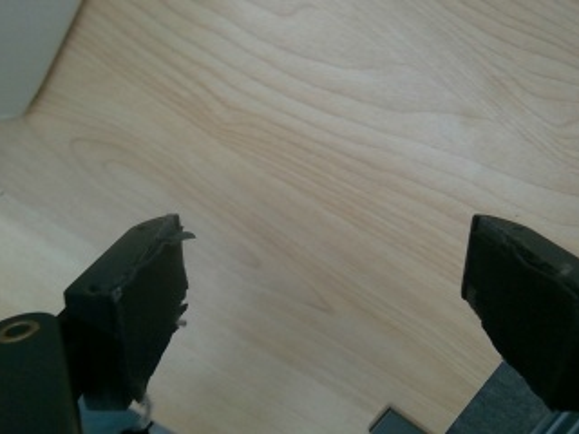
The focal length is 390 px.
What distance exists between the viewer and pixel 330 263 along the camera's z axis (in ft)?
0.73

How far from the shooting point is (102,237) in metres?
0.23

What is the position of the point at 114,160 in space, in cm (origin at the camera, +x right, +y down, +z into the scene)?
(-9.7, -3.2, 21.8)

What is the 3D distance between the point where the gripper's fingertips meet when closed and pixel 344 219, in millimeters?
107

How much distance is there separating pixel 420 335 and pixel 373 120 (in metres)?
0.12

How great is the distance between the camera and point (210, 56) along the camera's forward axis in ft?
0.68

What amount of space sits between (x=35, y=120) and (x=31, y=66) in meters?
0.03

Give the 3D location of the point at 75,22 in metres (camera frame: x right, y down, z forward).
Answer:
(-0.113, -0.103, 0.207)

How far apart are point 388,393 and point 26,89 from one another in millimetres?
260

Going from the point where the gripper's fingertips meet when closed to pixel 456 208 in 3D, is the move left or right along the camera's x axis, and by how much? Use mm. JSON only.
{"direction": "right", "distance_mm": 81}

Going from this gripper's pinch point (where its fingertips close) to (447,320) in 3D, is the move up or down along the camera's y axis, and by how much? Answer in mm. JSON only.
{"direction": "down", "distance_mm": 53}

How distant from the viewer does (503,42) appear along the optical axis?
197 mm

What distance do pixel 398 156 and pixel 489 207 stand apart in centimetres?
5.7

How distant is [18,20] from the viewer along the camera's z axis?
0.17 metres

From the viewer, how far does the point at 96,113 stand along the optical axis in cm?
21.5

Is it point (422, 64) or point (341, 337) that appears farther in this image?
point (341, 337)

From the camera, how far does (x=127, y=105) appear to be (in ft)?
0.70

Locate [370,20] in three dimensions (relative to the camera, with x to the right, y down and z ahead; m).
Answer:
(0.041, -0.100, 0.199)

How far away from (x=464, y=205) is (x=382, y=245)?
4.9cm

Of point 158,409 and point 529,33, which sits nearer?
point 529,33

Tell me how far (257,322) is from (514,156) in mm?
168

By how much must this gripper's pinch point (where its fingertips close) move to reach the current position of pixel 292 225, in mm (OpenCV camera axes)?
(-8, -2, 107)

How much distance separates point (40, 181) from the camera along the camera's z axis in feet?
0.73

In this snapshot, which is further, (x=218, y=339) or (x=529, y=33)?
(x=218, y=339)

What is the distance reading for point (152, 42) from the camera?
0.678ft
